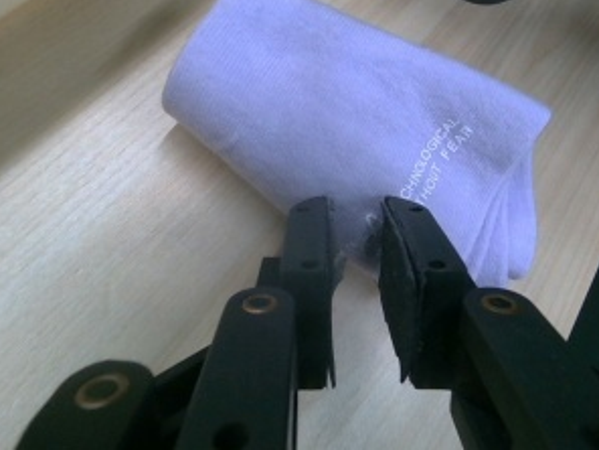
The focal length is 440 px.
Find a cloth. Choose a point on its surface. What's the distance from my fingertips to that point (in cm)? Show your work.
Where the fingertips would meet: pixel (353, 232), depth ≈ 11.2 cm
Cloth: pixel (338, 112), depth ≈ 10.5 cm
Ahead = object depth − fingertip depth = 10.5 − 11.2 = -0.7 cm
Right of the fingertips ≈ -0.4 cm
Down from the fingertips ≈ -2.9 cm
Total distance = √(ahead² + right² + down²) = √((-0.7)² + (-0.4)² + (-2.9)²) = 3.0 cm
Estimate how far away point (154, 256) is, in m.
0.11
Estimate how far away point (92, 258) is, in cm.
10.4
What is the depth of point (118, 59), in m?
0.12
